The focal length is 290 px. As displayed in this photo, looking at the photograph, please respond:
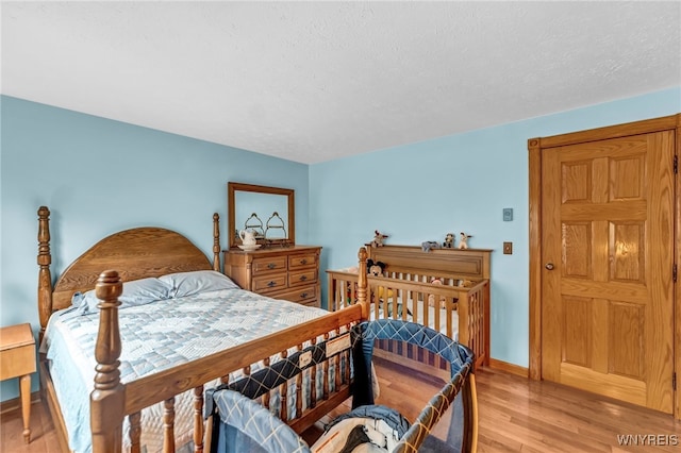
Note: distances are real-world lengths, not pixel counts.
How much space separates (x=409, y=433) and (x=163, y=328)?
5.47 ft

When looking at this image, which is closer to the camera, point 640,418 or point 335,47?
point 335,47

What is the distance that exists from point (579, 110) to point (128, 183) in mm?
3918

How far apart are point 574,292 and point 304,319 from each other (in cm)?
220

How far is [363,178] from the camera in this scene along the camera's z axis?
3.83 metres

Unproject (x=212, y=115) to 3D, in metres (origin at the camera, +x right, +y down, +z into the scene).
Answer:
(-1.08, -0.94, 2.48)

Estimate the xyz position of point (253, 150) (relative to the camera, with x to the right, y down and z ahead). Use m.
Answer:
(-1.07, -0.94, 3.64)

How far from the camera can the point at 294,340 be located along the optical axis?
55.7 inches

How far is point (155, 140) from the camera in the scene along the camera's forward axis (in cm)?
287

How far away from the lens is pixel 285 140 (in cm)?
324

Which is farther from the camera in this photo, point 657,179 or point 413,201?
point 413,201

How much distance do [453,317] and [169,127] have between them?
3.22 metres

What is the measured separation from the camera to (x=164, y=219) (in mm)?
2934

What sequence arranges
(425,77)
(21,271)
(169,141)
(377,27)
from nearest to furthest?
(377,27), (425,77), (21,271), (169,141)

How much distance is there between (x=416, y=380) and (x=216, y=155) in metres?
3.08

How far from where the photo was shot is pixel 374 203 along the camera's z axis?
12.2ft

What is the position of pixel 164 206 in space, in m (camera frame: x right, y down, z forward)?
(-1.76, -0.20, 2.93)

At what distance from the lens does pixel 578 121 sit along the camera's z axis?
2.38 meters

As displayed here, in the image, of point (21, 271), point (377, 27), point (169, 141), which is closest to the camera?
point (377, 27)

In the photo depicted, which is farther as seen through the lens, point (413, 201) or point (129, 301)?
point (413, 201)

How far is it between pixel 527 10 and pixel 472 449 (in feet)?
6.03

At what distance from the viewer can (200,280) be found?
2.83 meters

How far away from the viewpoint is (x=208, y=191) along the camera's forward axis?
10.7 feet
